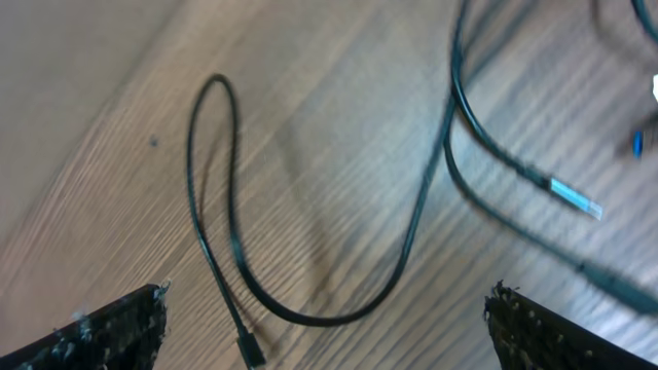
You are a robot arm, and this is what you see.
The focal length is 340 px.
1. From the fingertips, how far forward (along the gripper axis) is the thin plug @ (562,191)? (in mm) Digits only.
92
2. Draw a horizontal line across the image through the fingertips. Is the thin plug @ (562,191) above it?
yes
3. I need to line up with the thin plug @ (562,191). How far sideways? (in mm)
129 right
